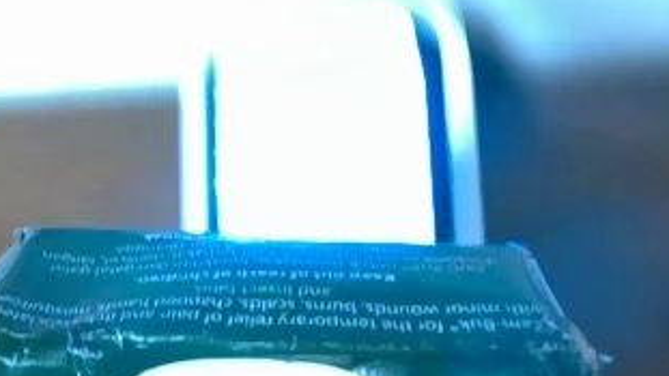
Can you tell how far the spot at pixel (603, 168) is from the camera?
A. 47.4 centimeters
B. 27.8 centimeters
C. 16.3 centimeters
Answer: B. 27.8 centimeters
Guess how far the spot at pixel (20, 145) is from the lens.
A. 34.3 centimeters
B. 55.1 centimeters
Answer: A. 34.3 centimeters
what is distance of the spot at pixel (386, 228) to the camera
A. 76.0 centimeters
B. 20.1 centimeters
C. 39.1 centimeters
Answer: B. 20.1 centimeters
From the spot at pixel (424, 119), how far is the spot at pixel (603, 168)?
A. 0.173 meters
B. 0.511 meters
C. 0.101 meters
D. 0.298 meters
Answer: C. 0.101 meters
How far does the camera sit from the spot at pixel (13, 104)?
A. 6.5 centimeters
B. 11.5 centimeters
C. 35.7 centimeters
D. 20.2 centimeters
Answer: C. 35.7 centimeters
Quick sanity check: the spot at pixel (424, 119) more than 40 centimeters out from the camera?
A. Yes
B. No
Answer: B. No
